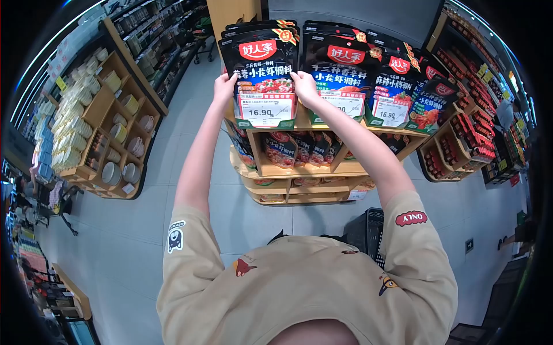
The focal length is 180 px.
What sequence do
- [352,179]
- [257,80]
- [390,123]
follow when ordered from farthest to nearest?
[352,179]
[390,123]
[257,80]

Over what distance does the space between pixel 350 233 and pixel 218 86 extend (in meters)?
1.560

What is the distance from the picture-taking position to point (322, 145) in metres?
0.692

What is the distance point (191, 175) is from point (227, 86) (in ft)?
0.771

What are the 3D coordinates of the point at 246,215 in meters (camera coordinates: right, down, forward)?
(-0.231, 0.299, 1.455)

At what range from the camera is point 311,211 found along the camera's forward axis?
4.776 ft

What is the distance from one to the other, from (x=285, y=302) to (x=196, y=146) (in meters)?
0.310

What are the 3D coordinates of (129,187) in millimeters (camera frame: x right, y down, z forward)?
(-1605, 92, 1479)

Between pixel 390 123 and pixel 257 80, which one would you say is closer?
pixel 257 80

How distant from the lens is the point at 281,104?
43.3 cm

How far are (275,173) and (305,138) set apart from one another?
24.2 centimetres

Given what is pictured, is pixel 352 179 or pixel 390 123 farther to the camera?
pixel 352 179

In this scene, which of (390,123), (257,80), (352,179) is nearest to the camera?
(257,80)

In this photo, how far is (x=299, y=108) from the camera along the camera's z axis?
0.511 metres

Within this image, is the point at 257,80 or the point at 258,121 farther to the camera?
the point at 258,121

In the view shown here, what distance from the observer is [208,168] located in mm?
343

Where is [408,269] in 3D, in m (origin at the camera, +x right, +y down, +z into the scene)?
(0.175, 0.118, 0.158)

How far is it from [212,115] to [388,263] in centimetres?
42.5

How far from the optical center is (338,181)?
3.757 feet

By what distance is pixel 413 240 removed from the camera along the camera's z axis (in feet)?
0.549

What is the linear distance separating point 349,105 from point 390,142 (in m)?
0.427

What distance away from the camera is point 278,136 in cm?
66.7

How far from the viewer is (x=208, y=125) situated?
1.113 feet
